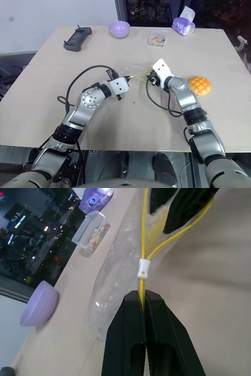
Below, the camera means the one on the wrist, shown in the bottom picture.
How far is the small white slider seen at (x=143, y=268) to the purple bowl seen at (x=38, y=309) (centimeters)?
~39.3 centimeters
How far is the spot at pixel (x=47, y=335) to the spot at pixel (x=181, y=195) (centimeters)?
~40.8 centimeters
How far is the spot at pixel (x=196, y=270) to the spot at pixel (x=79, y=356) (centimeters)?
~20.2 centimeters
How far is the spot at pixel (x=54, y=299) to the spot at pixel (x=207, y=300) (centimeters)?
~39.3 centimeters
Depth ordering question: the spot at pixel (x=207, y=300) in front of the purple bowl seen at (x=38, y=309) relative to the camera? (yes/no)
yes
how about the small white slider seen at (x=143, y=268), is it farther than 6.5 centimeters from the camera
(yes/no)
yes
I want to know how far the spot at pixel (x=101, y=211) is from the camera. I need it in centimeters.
~61.1 centimeters
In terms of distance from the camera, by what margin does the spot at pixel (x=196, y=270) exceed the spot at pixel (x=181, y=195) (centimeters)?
~4.7 centimeters
